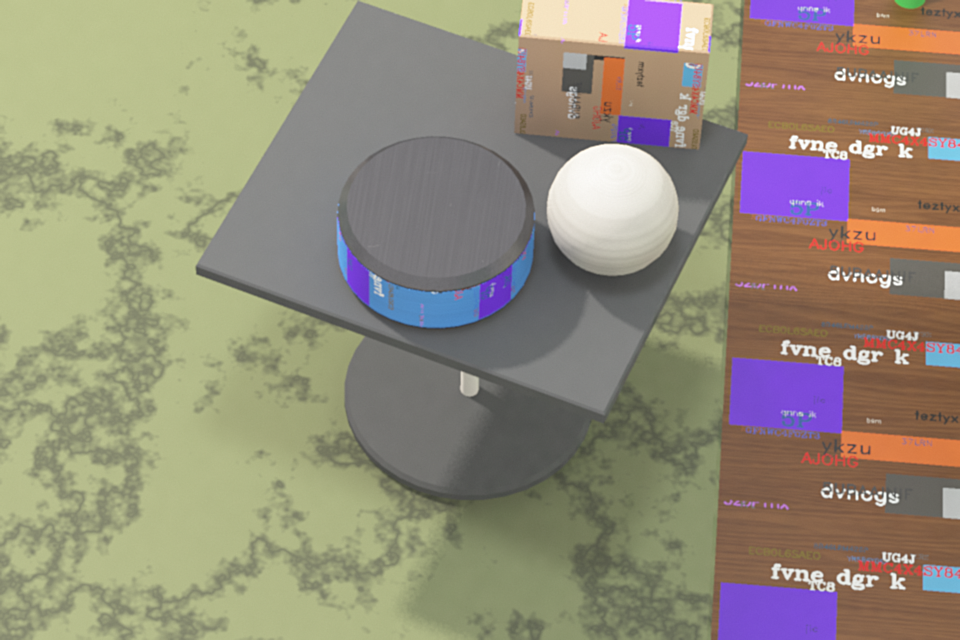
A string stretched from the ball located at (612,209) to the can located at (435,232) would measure 0.08 m.
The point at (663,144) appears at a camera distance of 1.65 m.
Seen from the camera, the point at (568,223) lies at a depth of 1.57 m.
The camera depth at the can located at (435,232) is 1.57 m.
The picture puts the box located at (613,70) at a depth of 1.61 m.
